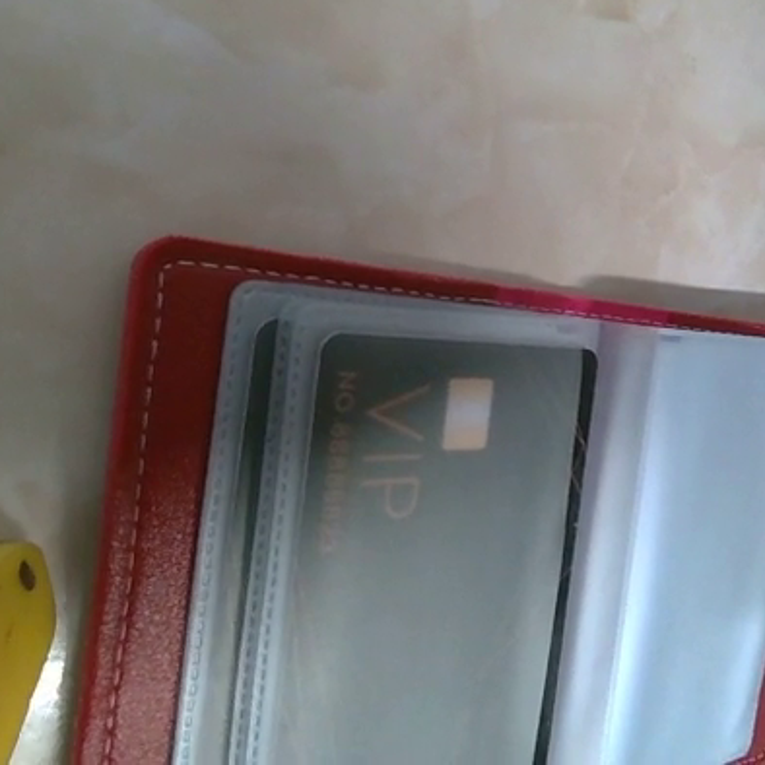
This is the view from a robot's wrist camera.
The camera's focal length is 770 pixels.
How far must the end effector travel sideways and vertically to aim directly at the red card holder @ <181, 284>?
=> left 3 centimeters; up 3 centimeters
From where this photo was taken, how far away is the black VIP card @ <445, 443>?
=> 12 centimeters
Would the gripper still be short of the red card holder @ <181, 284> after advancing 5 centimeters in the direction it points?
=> no
